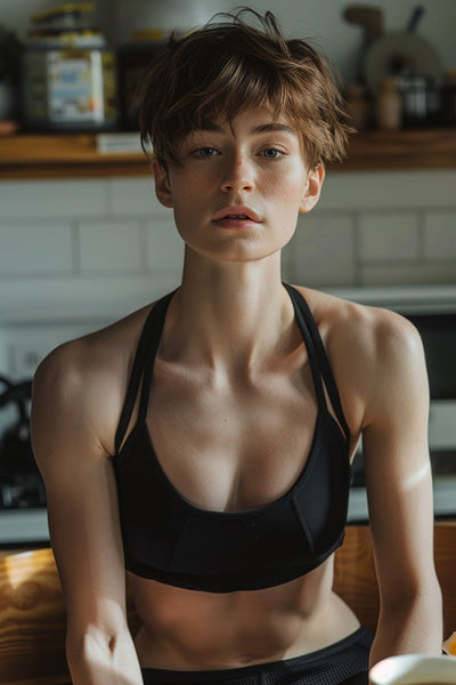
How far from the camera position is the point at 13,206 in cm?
236

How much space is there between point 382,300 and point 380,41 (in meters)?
0.61

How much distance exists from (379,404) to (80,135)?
132 centimetres

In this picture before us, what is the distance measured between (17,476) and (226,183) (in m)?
1.27

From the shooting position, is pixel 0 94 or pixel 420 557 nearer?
pixel 420 557

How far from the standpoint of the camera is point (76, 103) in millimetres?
2133

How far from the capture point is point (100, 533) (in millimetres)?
954

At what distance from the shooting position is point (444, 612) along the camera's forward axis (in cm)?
119

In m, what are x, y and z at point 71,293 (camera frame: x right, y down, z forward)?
(-0.37, -0.11, 2.39)

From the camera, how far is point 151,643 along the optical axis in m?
1.06

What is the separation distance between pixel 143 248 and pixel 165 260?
61 millimetres

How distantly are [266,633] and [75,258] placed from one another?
1.49 meters

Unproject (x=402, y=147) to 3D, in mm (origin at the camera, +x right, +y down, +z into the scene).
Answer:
(384, -427, 2225)

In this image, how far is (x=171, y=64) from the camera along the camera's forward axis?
3.07 ft

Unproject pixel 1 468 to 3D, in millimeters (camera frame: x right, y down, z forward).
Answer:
(-463, 258, 2072)

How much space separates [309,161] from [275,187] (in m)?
0.07

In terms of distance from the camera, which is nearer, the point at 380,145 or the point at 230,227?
the point at 230,227

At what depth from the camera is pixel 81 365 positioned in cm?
100

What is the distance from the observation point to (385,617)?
98cm

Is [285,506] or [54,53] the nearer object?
[285,506]

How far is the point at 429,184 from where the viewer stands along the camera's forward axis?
2.42 meters
